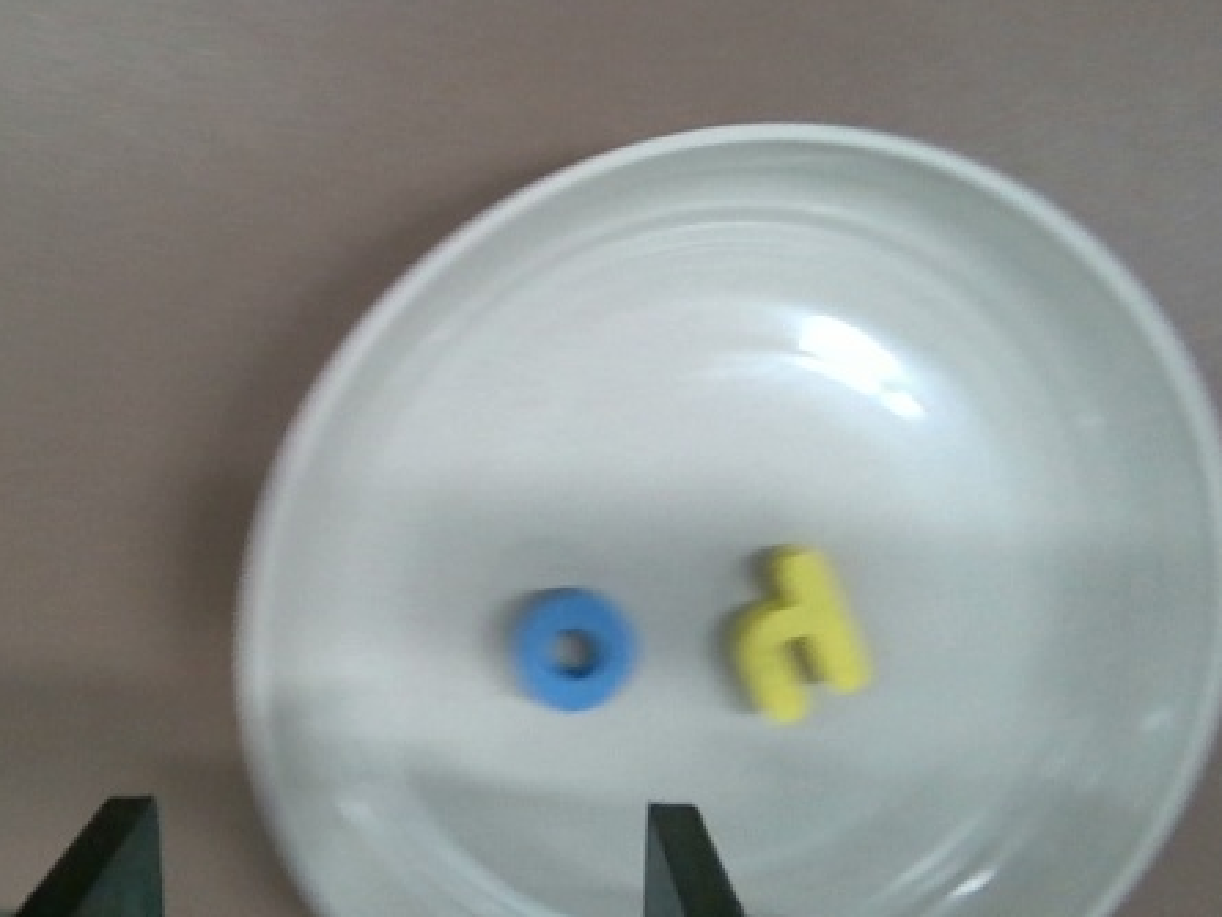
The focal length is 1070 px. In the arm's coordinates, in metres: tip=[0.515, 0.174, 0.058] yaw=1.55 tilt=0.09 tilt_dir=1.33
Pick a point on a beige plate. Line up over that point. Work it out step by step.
Beige plate: at (748, 347)
Where the gripper would land: (399, 711)
Error right in the image ≈ 0.071 m
Error up in the image ≈ 0.074 m
Image right, in the arm's axes = (cos(yaw), sin(yaw)) = (cos(1.55), sin(1.55)) = (0.021, 1.000)
Image up, in the arm's axes = (-sin(yaw), cos(yaw)) = (-1.000, 0.021)
Move = error right * image right + error up * image up = 0.071 * (0.021, 1.000) + 0.074 * (-1.000, 0.021) = (-0.073, 0.073) m
Target = tip + move = (0.515, 0.174) + (-0.073, 0.073) = (0.442, 0.247) m
Distance to move = sqrt((-0.073)^2 + 0.073^2) = 0.103 m
Lined up before moving (within 0.02 m)? 0.103 >= 0.02, so no
